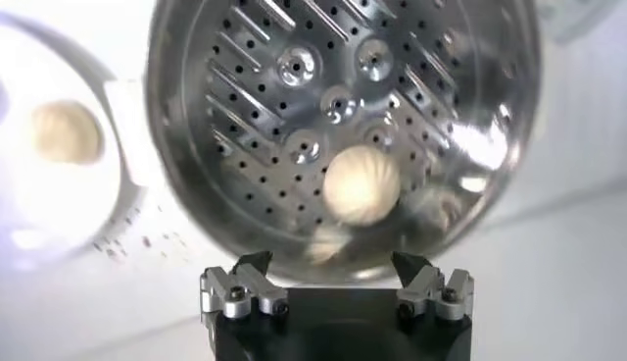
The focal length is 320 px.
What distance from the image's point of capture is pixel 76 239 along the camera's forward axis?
17.93 inches

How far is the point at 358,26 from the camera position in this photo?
1.013 ft

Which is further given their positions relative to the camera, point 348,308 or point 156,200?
point 156,200

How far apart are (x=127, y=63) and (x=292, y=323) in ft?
1.332

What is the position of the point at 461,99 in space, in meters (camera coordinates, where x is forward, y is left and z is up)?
(0.326, -0.148, 0.084)

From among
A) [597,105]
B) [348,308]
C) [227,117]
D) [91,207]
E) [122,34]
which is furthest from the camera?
[597,105]

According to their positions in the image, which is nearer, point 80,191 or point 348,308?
point 348,308

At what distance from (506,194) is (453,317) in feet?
1.652

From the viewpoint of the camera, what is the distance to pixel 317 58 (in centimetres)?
31.1

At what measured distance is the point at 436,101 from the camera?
0.335 m

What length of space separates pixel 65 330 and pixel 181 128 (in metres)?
0.444

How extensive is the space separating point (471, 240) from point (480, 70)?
0.288 m

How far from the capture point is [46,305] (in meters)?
0.478

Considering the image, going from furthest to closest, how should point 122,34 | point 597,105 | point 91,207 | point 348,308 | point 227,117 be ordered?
point 597,105 > point 91,207 > point 122,34 > point 227,117 > point 348,308

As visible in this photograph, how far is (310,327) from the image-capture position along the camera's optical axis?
0.140 metres

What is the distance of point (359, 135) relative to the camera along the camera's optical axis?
1.114ft

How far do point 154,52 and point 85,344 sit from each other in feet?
1.682

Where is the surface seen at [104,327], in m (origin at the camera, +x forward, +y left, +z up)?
(0.505, 0.338, -0.230)

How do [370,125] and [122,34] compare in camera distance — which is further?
[122,34]

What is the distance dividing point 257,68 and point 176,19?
0.263 feet

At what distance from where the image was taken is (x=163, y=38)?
23.6 cm

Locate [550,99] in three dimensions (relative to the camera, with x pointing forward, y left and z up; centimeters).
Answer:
(53.3, -39.1, 13.8)

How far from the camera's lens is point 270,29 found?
11.66 inches
